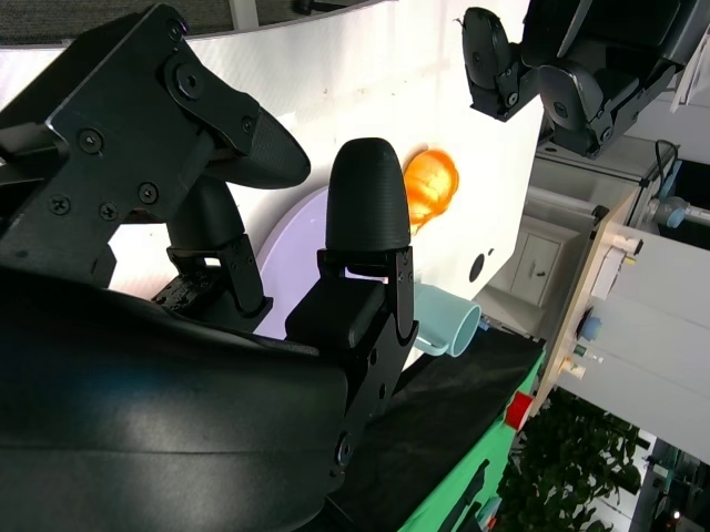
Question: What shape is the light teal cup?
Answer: The cup is roughly cylindrical, with a round open rim.

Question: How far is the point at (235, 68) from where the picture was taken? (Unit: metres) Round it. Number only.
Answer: 0.28

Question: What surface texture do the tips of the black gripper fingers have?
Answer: The fingertips are covered in fine ridges.

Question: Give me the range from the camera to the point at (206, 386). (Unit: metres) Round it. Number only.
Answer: 0.06

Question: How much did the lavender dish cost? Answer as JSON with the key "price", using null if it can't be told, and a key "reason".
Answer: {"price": null, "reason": "The photo doesn't show what the dish cost."}

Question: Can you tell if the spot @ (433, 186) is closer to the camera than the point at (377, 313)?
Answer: nope

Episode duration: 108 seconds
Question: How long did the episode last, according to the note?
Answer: The episode lasted 108 seconds.

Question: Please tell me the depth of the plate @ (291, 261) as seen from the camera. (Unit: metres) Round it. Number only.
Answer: 0.38

